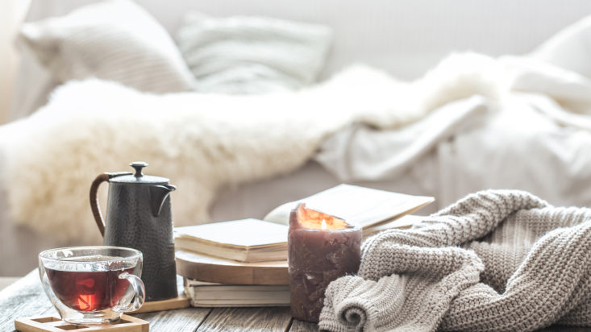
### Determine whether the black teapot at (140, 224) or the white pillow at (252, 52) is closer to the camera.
black teapot

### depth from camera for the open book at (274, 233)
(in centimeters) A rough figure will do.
137

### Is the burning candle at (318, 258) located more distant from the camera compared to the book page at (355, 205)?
No

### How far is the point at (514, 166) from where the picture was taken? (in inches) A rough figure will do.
85

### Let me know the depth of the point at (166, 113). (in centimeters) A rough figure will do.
218

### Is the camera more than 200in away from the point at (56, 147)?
No

